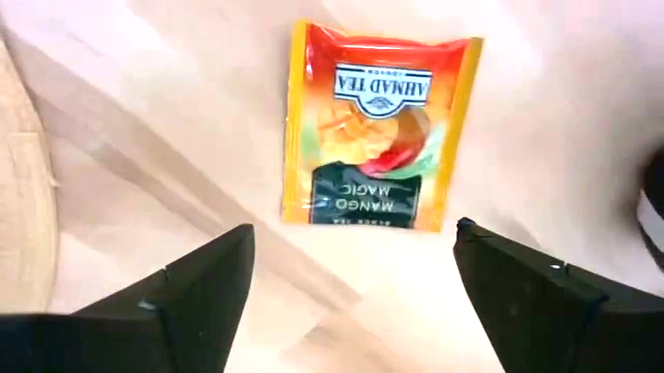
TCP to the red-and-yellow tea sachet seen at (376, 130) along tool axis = 3 centimeters.
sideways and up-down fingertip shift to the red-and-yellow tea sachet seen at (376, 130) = Right: 1 centimeter; up: 3 centimeters.
